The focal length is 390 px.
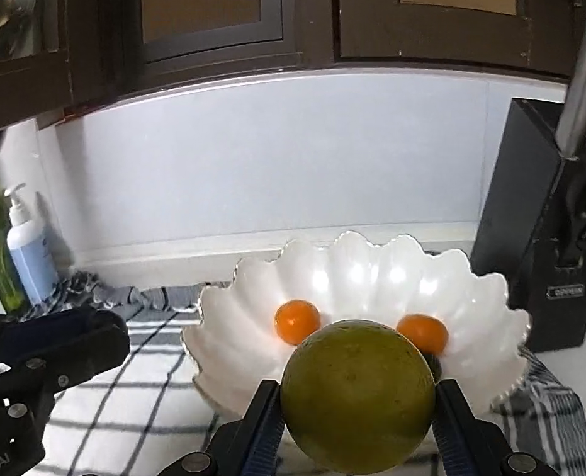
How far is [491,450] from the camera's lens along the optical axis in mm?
67

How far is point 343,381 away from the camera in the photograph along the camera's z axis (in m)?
0.093

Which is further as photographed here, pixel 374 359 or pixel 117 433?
pixel 117 433

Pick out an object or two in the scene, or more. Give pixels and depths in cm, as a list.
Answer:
- bowl (239, 323): 36.6 cm
- large green citrus (357, 396): 9.0 cm

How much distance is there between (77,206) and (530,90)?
2.015 feet

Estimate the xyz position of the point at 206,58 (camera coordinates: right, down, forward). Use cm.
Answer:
(-14.0, -27.3, 54.1)

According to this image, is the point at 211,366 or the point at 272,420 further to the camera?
the point at 211,366

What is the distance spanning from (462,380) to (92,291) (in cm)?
46.8

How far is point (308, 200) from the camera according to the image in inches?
18.66

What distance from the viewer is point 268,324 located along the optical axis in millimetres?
383

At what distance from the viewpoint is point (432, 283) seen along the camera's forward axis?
0.377 m

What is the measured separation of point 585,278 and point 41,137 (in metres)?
0.674

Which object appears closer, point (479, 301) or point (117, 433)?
point (117, 433)

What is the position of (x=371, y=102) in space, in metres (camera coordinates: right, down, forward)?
(0.084, -0.155, 0.418)

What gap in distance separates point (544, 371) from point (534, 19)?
461 mm

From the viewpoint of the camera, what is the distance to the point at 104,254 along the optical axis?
522 mm

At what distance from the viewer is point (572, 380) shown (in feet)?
0.883

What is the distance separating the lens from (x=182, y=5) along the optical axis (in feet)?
1.699
